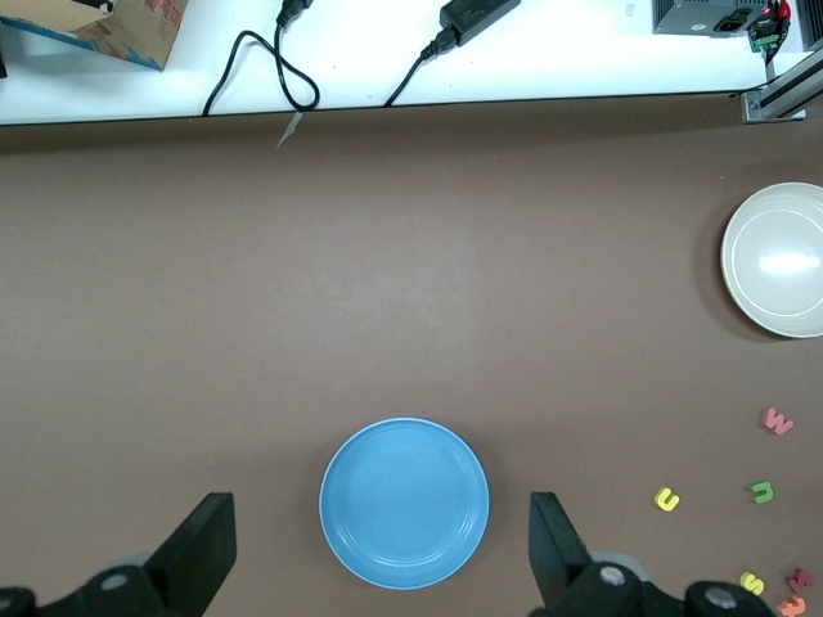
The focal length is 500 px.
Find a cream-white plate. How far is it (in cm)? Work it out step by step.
Pixel: (777, 256)
Opposite edges: (771, 185), (771, 332)
Span in the image = 332 - 185 = 147 px
True span ≈ 19.0 cm
Depth = focal length · true span / span in the image = 500 · 19.0 / 147 = 64.6 cm
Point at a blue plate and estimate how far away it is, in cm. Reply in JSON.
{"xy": [404, 503], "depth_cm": 59.9}
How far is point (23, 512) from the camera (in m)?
0.58
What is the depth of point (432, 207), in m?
0.63
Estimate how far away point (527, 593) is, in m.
0.60
